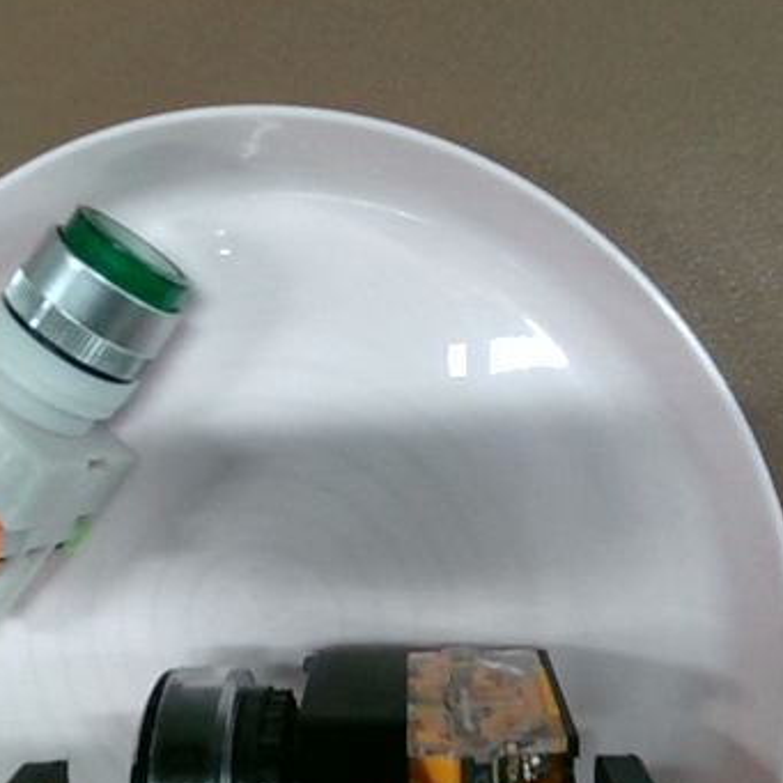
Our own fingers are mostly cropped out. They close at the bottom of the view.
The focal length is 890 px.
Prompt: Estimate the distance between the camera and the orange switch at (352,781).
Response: 0.132m

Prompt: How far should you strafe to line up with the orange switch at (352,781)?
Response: 0.005m right

